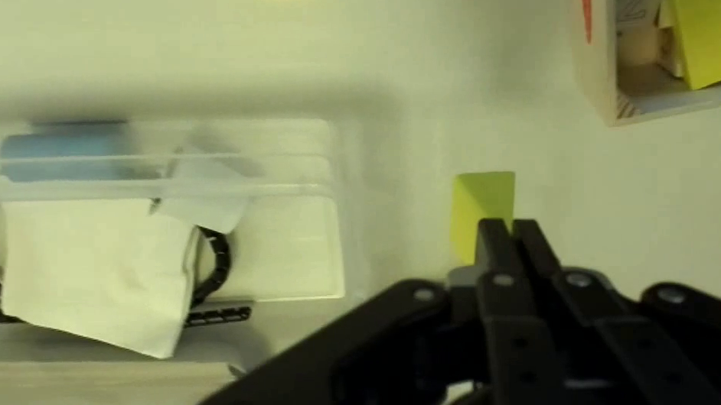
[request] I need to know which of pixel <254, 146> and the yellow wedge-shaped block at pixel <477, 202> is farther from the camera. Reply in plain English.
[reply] The more distant is pixel <254, 146>.
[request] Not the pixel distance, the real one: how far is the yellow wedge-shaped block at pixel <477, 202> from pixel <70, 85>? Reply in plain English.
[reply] Roughly 0.272 m in a straight line.
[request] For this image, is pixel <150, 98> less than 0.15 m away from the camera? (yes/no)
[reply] No
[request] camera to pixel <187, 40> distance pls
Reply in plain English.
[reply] Looks like 0.329 m.
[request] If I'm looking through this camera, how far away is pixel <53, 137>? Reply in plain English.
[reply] Approximately 0.341 m.
